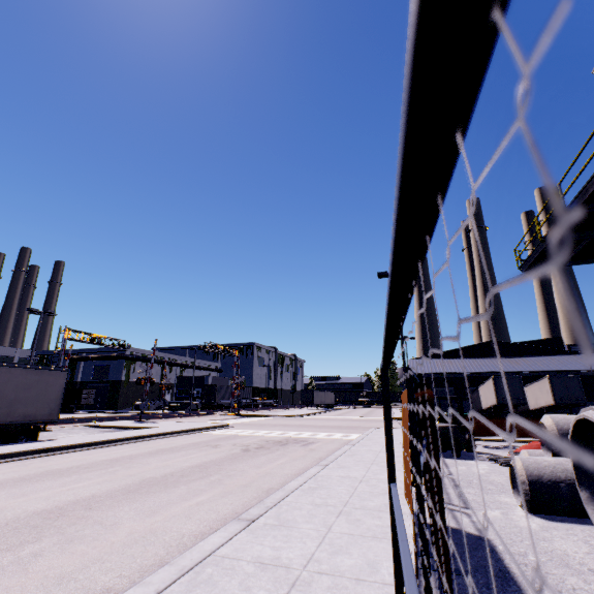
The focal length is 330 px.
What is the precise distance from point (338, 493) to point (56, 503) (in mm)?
6131

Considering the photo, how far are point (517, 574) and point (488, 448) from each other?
12411 mm

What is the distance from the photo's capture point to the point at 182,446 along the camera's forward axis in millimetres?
15820

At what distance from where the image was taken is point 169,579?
3641 millimetres

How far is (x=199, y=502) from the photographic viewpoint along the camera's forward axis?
7300 millimetres

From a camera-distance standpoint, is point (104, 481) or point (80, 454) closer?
point (104, 481)

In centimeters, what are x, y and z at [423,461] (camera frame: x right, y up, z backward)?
(99, -128, -256)

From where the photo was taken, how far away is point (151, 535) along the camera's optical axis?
5533 mm

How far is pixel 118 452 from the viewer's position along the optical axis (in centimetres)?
1396

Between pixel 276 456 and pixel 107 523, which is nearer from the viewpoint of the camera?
pixel 107 523

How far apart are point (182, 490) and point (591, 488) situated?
8.51 meters

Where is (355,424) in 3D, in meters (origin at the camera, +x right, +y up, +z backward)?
(5.52, -11.91, -30.76)

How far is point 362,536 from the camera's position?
4816 mm

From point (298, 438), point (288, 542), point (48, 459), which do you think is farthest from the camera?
point (298, 438)

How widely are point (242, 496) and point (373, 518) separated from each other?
139 inches

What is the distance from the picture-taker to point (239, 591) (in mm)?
3446

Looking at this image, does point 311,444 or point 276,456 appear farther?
point 311,444

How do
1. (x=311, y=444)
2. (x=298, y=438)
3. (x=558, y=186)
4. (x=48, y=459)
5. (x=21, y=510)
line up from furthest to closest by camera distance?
(x=298, y=438), (x=311, y=444), (x=48, y=459), (x=558, y=186), (x=21, y=510)

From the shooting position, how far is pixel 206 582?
11.9 feet

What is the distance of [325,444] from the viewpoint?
655 inches

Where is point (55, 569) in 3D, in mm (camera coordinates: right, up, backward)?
(-3225, -3647, -4431)

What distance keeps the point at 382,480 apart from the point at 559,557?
4055 millimetres

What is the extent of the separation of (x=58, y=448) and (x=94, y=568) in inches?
482
